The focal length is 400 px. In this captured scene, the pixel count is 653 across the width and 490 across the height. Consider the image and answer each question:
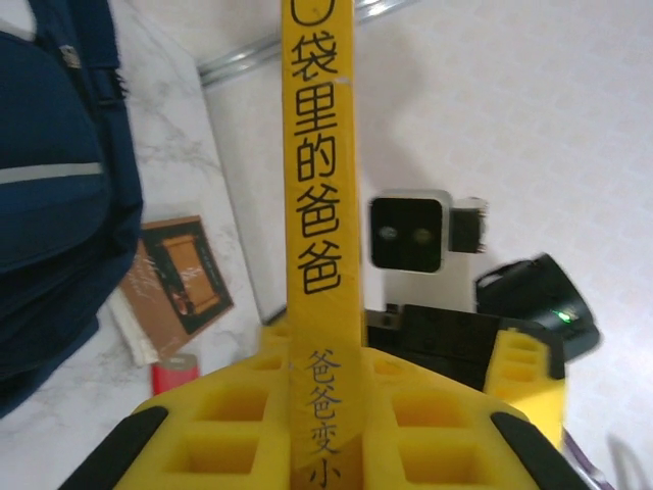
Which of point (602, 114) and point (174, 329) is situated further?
point (602, 114)

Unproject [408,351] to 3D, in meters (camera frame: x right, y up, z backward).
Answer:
(0.044, -0.057, -0.210)

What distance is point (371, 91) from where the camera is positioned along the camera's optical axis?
717 millimetres

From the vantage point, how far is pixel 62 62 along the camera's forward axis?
33.8cm

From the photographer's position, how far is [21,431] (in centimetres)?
28.7

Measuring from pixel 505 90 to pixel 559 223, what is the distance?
0.234m

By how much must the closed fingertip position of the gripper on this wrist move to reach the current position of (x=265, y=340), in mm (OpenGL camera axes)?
(-27, -14, -83)

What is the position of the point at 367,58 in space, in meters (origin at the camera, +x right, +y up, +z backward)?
(0.077, 0.335, -0.721)

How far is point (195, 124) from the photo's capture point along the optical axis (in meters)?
0.688

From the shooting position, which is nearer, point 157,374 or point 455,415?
point 455,415

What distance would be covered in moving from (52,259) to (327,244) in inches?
11.72

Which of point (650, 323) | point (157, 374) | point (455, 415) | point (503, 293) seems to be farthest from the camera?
point (650, 323)

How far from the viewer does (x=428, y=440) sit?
58 millimetres

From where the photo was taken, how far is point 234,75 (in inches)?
31.10

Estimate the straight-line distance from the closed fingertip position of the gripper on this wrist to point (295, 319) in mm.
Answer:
40

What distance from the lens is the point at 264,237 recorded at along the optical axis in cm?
75.7

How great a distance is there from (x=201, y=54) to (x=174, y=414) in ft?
2.681

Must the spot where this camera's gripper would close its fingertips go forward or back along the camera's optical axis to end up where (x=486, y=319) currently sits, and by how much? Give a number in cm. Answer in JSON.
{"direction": "forward", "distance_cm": 9.8}

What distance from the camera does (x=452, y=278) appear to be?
0.211 meters

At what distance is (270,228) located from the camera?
0.755 metres

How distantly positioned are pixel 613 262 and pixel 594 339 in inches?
17.30

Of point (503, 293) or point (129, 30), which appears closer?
point (503, 293)

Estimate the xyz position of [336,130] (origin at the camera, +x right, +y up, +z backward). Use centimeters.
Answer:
(0.2, 1.8, -6.2)

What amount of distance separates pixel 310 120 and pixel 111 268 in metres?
0.302

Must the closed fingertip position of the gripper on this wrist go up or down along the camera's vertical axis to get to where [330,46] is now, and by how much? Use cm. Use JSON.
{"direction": "up", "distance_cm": 6.1}

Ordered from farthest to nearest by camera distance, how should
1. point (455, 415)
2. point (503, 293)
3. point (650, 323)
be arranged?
point (650, 323) → point (503, 293) → point (455, 415)

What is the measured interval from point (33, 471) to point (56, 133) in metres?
0.249
